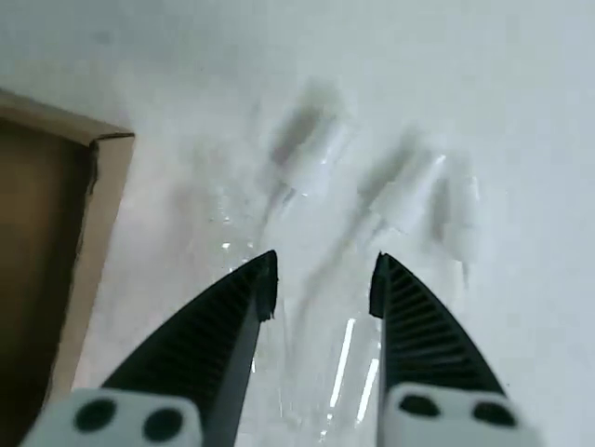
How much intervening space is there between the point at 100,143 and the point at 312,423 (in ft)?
0.611

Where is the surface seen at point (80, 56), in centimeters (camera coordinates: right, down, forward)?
(-10.6, -7.9, 19.8)

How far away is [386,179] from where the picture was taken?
223 mm

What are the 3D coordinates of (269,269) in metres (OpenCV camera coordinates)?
(-0.011, 0.014, 0.131)

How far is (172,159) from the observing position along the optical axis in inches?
8.33

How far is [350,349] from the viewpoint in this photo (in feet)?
0.782

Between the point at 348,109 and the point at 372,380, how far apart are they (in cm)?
15.3

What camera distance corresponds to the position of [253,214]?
0.221 meters

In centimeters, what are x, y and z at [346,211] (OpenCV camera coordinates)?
(2.2, -0.6, 22.5)

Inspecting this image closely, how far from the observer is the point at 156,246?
218 mm

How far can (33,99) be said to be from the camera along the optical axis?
19.9 cm

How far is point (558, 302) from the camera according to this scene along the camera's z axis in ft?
0.810

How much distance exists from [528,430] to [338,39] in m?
0.190

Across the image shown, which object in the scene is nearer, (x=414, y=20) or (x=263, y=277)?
(x=263, y=277)

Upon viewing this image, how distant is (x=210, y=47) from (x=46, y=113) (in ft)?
0.261

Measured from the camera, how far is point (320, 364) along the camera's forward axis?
238 millimetres

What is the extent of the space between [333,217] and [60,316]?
150 mm

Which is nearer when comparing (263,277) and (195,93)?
(263,277)

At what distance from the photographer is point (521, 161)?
0.231m

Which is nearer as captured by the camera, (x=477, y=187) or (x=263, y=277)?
(x=263, y=277)

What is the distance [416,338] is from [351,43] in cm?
16.3
